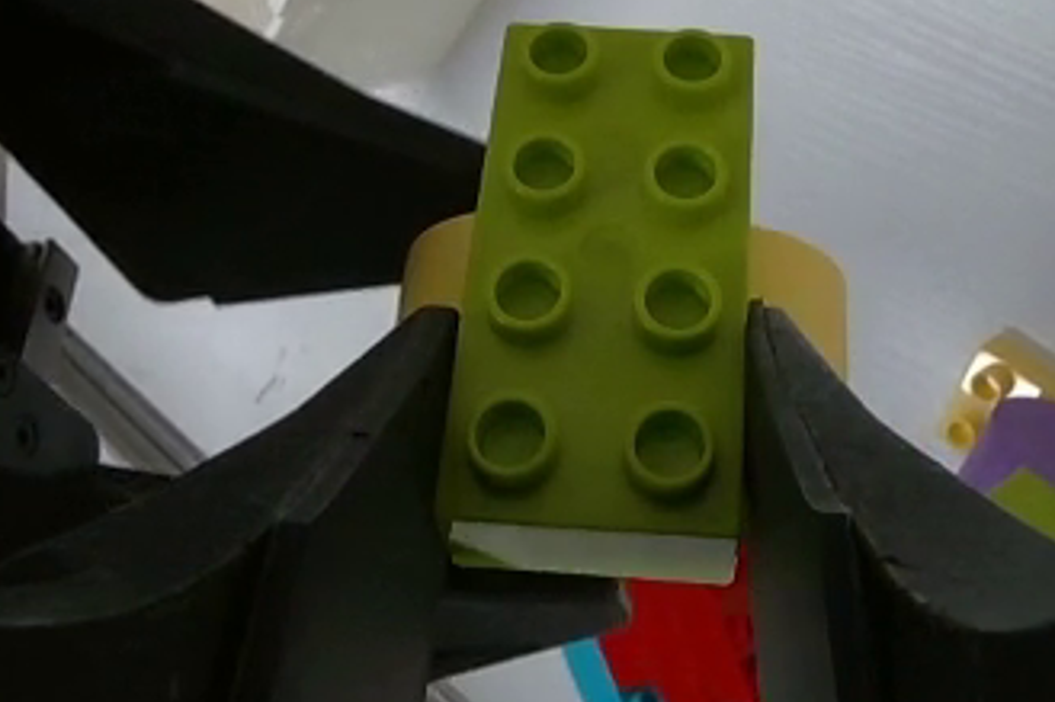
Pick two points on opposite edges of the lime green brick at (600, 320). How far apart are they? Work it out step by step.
Actual size ≈ 6.4 cm
Endpoints: (586, 576), (617, 29)
Apparent size = √((617 − 586)² + (576 − 29)²) = 548 px
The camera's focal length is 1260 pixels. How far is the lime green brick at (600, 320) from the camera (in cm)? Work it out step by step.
Distance from the camera = focal length × actual size ÷ apparent size = 1260 × 6.4 ÷ 548 = 14.7 cm
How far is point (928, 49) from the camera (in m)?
0.340
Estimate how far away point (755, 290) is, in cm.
15.5
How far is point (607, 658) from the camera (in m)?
0.414
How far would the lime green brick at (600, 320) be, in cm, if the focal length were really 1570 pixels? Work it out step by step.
Distance from the camera = focal length × actual size ÷ apparent size = 1570 × 6.4 ÷ 548 = 18.3 cm
